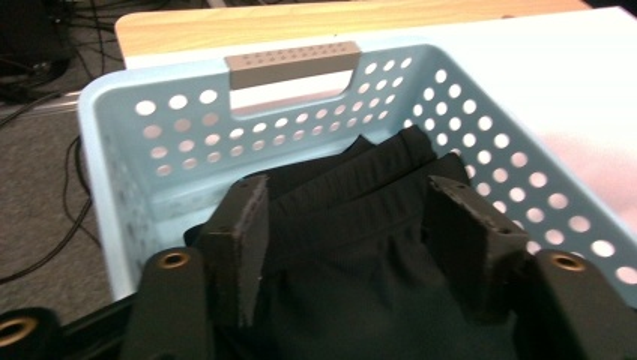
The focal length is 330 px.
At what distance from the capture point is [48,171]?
96.5 centimetres

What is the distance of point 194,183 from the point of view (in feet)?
0.694

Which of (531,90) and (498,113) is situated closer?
(498,113)

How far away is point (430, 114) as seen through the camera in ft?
0.771

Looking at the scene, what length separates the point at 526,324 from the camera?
6.4cm

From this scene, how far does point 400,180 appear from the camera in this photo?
0.207m

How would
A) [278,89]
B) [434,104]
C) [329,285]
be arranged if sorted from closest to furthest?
1. [329,285]
2. [434,104]
3. [278,89]

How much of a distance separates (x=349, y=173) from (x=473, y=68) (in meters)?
0.260

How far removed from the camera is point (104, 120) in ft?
0.481

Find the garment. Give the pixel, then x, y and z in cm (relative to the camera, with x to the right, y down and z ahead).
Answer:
(353, 254), at (2.0, 4.3, 19.0)

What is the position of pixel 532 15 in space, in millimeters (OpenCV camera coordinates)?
(324, -250, 490)

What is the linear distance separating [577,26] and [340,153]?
0.518m

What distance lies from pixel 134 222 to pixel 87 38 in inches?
59.91

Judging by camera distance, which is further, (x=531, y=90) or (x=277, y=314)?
(x=531, y=90)

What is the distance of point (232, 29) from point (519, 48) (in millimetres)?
363

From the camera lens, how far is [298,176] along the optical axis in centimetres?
21.6

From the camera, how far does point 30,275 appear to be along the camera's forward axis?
0.817 metres

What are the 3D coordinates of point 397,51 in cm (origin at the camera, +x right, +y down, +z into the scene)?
(5.1, -8.3, 20.9)
